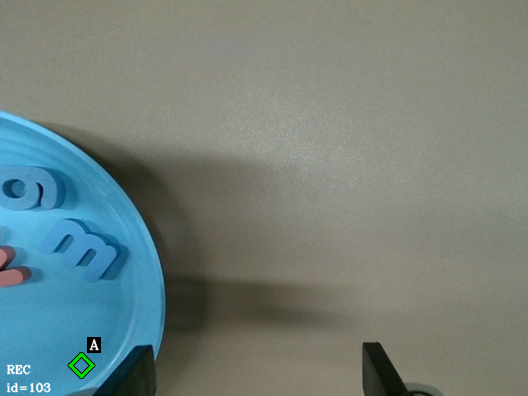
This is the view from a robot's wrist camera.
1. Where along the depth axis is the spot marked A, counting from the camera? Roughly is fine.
207 mm
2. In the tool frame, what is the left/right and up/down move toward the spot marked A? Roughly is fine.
108 mm to the left, 31 mm down
